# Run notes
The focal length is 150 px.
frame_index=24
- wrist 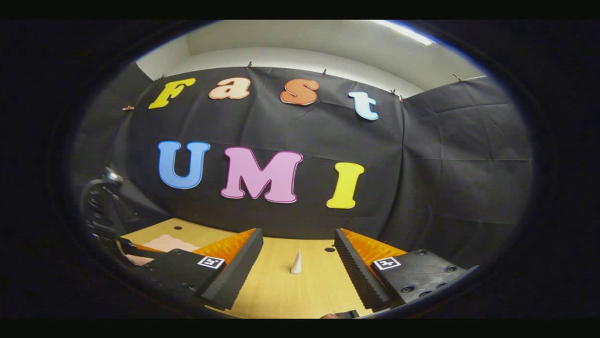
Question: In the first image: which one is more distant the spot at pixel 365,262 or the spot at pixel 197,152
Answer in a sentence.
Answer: Comparing how far the spot at pixel 365,262 and the spot at pixel 197,152 are from the camera, the farther is the spot at pixel 197,152.

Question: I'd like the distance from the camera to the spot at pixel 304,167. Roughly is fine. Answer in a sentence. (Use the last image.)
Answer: The camera depth at the spot at pixel 304,167 is 0.67 m.

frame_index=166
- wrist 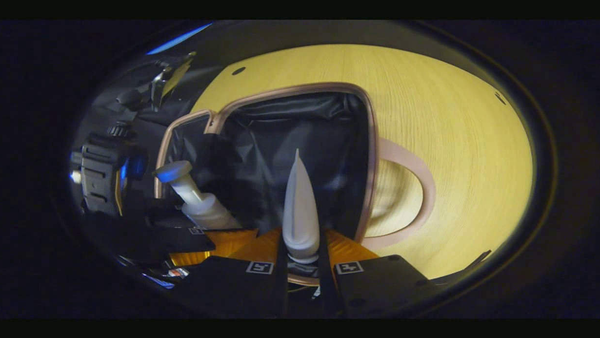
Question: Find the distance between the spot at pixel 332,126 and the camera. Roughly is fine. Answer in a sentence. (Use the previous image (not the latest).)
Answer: The estimated depth of the spot at pixel 332,126 from the camera is 0.68 m.

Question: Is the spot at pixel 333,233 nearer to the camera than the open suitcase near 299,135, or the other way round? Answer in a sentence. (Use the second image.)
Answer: In the comparison between the open suitcase near 299,135 and the spot at pixel 333,233, the closer to the camera is the spot at pixel 333,233.

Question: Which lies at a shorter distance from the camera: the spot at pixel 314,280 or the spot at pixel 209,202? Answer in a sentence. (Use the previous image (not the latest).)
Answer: Comparing the spot at pixel 314,280 with the spot at pixel 209,202, the nearer to the camera is the spot at pixel 314,280.

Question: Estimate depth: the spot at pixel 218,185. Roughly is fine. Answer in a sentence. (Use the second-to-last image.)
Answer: The camera sees the spot at pixel 218,185 at a depth of 0.64 m.

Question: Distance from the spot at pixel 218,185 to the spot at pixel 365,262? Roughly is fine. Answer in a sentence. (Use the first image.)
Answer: A string stretched from the spot at pixel 365,262 to the spot at pixel 218,185 would measure 0.72 m.

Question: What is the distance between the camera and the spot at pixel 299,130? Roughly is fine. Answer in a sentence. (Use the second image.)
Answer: The camera's distance to the spot at pixel 299,130 comes out to 0.23 m.

